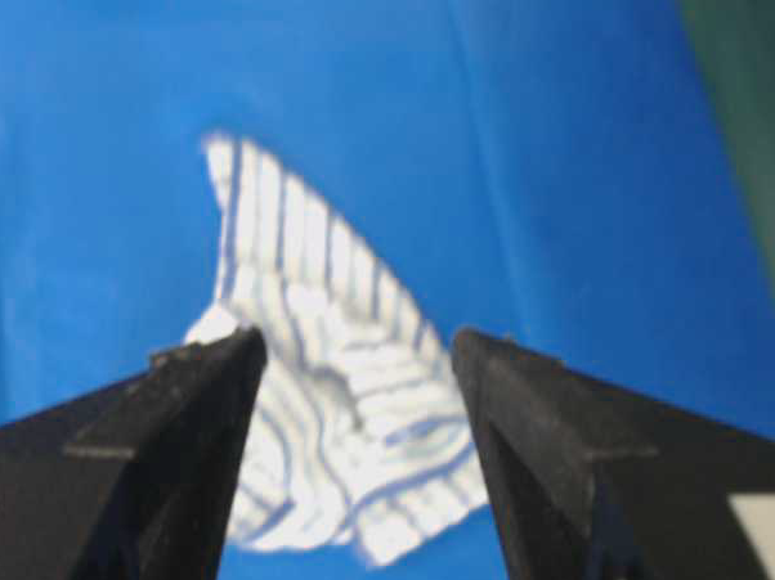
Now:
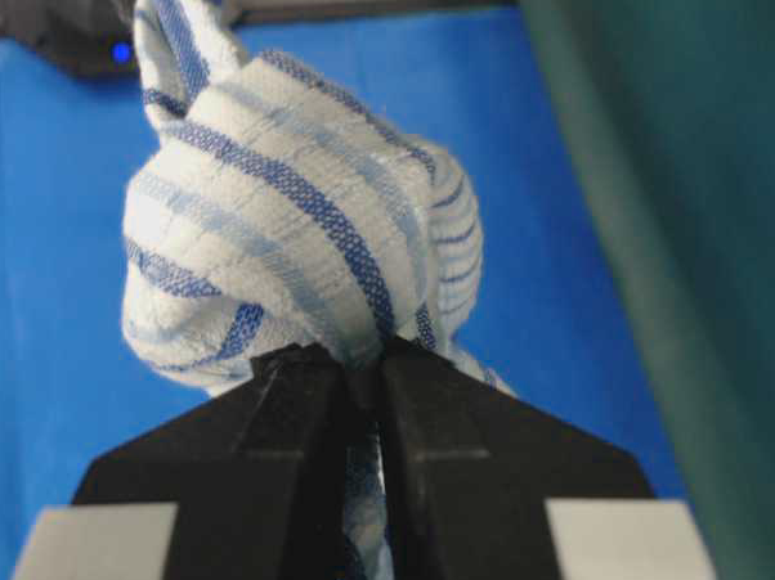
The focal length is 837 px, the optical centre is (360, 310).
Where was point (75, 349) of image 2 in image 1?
[79, 204]
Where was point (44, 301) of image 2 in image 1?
[43, 146]
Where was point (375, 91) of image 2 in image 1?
out of view
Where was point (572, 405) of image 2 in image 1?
[674, 294]
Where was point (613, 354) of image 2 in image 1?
[728, 234]
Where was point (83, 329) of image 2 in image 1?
[88, 182]
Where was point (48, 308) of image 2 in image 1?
[48, 154]
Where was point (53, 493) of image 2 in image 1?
[53, 372]
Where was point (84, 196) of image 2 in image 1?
[91, 20]
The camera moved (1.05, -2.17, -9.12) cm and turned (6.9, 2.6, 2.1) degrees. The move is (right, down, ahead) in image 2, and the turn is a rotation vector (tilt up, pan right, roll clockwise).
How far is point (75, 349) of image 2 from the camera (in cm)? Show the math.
In image 1: (79, 204)
Lens distortion: small
With the camera's turn undone = (79, 204) rotated by (-6.9, -2.6, -2.1) degrees = (36, 316)
Shift in x = 36 - 75 = -39 px
Pixels from centre = 36 - 360 = -324 px
Depth = (focal length × move right - pixels from centre × move ahead) / shift = (837 × 1.05 - (-324) × (-9.12)) / (-39) = (878.85 - 2954.88) / (-39) = -2076.03 / (-39) = 53.2 cm
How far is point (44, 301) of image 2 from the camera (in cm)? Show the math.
In image 1: (43, 146)
Lens distortion: small
With the camera's turn undone = (43, 146) rotated by (-6.9, -2.6, -2.1) degrees = (0, 259)
Shift in x = 0 - 44 = -44 px
Pixels from centre = 0 - 360 = -360 px
Depth = (focal length × move right - pixels from centre × move ahead) / shift = (837 × 1.05 - (-360) × (-9.12)) / (-44) = (878.85 - 3283.2) / (-44) = -2404.35 / (-44) = 54.6 cm
